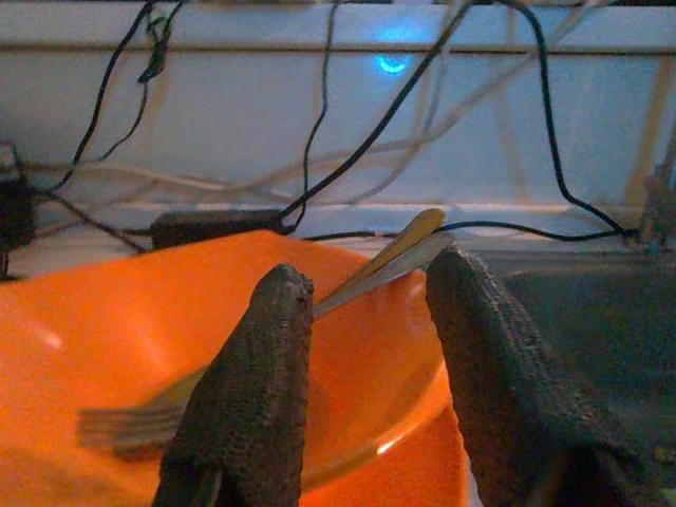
Prompt: The fork located at (x=138, y=417) or the spot at pixel (x=463, y=98), which one's closer?
Response: fork located at (x=138, y=417)

Prompt: How far is the spot at pixel (x=406, y=126) from where the picture was taken, in cm? Leave out the unit.
Response: 45.1

Prompt: Compute the depth of the spot at pixel (x=490, y=275) in camera coordinates. In cm, please. Leave out the unit.
Response: 8.6

Prompt: Which one's further back, the spot at pixel (x=624, y=32) or the spot at pixel (x=479, y=443)?
Response: spot at pixel (x=624, y=32)

Prompt: The fork located at (x=138, y=417) is how far from the spot at pixel (x=550, y=406), in cm? Leave out the unit.
Response: 19.7

Prompt: Is the spot at pixel (x=193, y=248) farther from the camera than the spot at pixel (x=550, y=406), or is it the other way around?
Response: spot at pixel (x=193, y=248)

